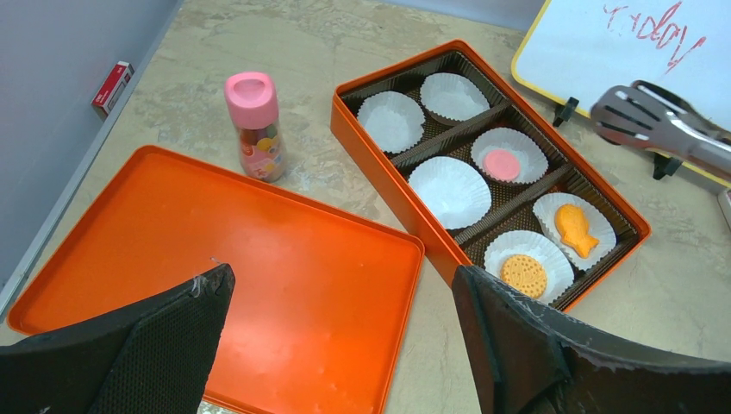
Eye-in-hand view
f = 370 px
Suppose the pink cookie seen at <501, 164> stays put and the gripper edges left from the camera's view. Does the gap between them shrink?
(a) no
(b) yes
a
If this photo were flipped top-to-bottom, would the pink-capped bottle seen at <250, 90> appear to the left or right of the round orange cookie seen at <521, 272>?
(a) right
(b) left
b
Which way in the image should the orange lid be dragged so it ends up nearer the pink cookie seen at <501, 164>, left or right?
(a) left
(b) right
b
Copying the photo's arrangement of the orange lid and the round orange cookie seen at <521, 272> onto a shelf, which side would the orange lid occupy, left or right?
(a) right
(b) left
b
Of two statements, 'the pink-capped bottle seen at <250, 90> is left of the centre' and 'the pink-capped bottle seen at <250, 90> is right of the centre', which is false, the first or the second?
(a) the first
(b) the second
b
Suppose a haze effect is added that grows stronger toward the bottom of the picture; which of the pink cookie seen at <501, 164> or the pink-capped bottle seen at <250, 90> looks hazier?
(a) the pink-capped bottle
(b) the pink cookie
b
